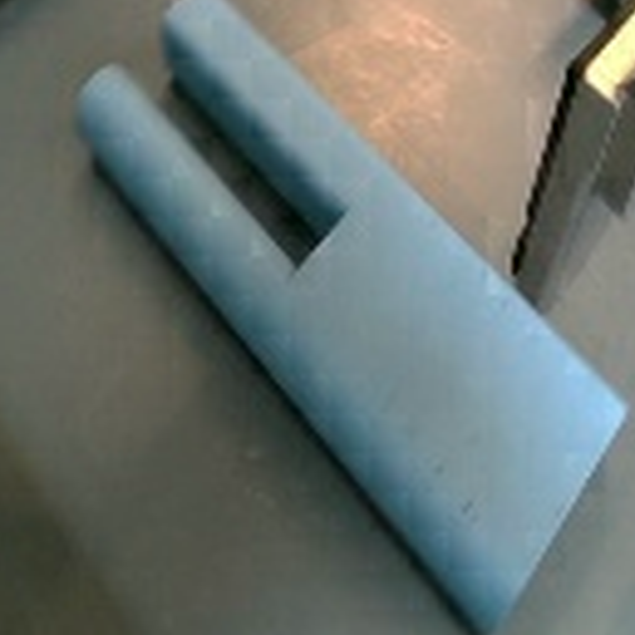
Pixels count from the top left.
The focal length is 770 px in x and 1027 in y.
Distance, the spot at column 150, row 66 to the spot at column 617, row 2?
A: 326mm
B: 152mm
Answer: B
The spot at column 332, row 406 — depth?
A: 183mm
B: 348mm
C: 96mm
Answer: A
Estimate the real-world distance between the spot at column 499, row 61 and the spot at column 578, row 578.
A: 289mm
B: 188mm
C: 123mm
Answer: C
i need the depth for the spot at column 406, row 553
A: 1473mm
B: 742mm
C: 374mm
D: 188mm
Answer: D
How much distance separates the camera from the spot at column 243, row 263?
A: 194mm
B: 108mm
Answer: A
